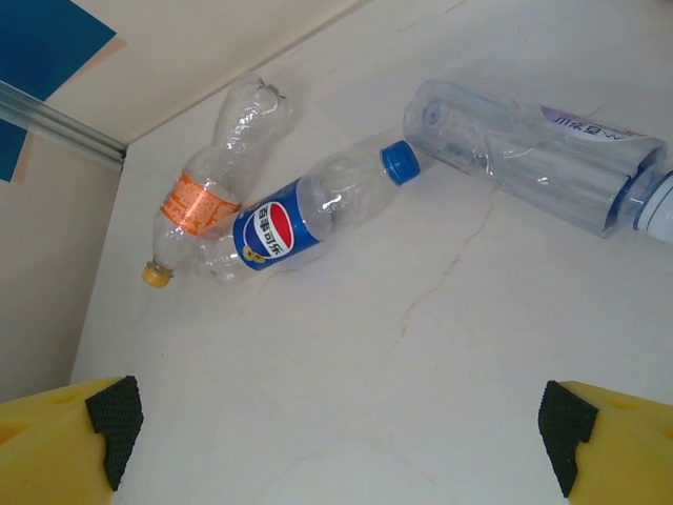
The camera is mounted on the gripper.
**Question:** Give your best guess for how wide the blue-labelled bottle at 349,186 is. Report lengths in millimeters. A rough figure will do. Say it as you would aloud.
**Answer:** fifty-five millimetres

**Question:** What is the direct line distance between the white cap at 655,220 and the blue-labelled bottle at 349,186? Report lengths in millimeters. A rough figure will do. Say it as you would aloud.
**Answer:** two hundred four millimetres

